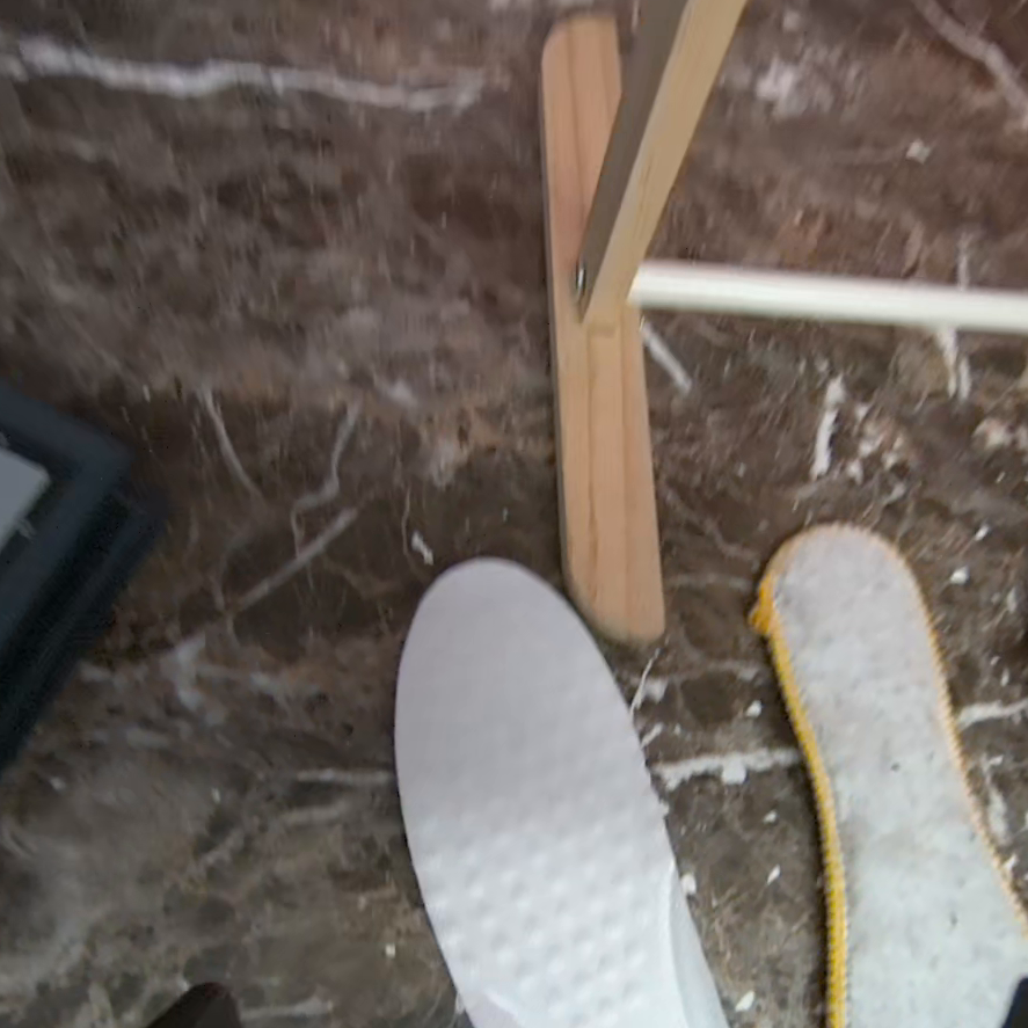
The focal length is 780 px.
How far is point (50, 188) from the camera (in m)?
0.250
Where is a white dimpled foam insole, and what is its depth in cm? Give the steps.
Location: (527, 796)
Endpoints: (460, 992), (688, 913)
Size in the image = √((688 − 460)² + (992 − 913)²) = 241 px
Actual size ≈ 6.7 cm
Distance = focal length × actual size / size in the image = 780 × 6.7 / 241 = 21.7 cm
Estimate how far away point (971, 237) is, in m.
0.328
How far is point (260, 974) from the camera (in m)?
0.210
